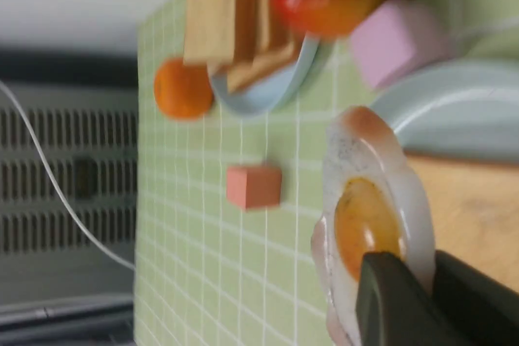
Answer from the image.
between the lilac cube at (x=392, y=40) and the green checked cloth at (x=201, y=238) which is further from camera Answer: the green checked cloth
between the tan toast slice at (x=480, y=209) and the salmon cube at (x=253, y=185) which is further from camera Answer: the salmon cube
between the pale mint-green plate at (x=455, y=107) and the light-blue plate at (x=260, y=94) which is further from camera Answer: the light-blue plate
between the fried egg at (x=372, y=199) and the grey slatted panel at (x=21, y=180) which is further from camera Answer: the grey slatted panel
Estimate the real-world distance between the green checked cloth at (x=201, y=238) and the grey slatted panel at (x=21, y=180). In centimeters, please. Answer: 51.0 centimeters
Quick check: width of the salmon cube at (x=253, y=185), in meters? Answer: 0.050 meters
